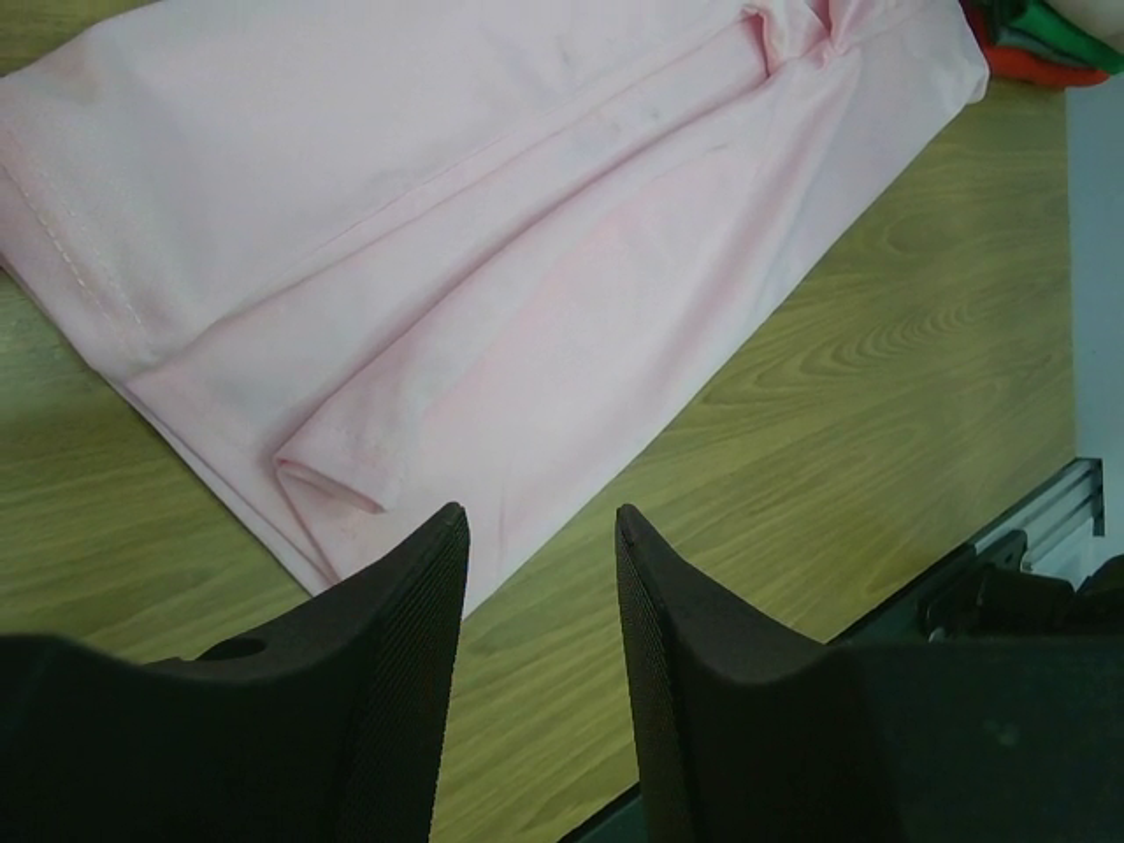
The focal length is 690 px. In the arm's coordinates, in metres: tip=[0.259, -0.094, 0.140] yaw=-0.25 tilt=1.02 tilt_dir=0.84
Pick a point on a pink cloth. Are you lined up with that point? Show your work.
Pink cloth: pixel (408, 255)
Going straight down, the gripper lands at: (346, 478)
Offset right in the picture: about 0.025 m
Offset up in the picture: about 0.083 m
Picture right, in the arm's axes = (cos(yaw), sin(yaw)) = (cos(-0.25), sin(-0.25)) = (0.969, -0.247)
Picture up, in the arm's axes = (-sin(yaw), cos(yaw)) = (0.247, 0.969)
Move = offset right * picture right + offset up * picture up = 0.025 * (0.969, -0.247) + 0.083 * (0.247, 0.969) = (0.045, 0.074) m
Goal = tip + move = (0.259, -0.094) + (0.045, 0.074) = (0.304, -0.020) m
Length of the move = sqrt(0.045^2 + 0.074^2) = 0.087 m
Lined up (within 0.02 m)? 0.087 >= 0.02, so no
